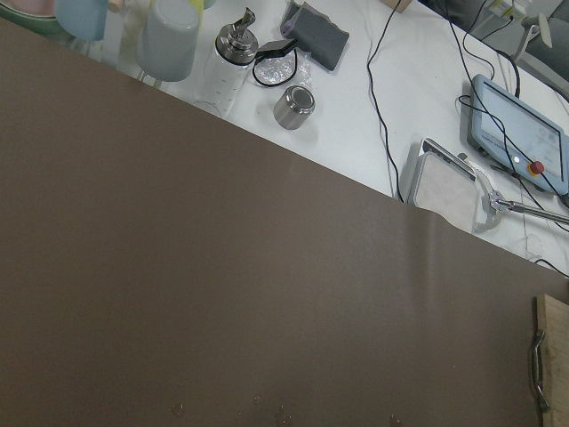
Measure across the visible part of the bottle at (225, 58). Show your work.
Real size ≈ 4.8 cm
Opposite edges: (212, 52), (248, 69)
Apparent size = √((248 - 212)² + (69 - 52)²) = 40 px
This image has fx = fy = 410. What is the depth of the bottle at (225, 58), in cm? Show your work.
Distance from the camera = focal length × real size / apparent size = 410 × 4.8 / 40 = 49.2 cm
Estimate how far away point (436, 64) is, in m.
0.973
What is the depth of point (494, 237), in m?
0.830
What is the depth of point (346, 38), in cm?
83.4
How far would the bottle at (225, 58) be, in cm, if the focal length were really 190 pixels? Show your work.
Distance from the camera = focal length × real size / apparent size = 190 × 4.8 / 40 = 22.8 cm
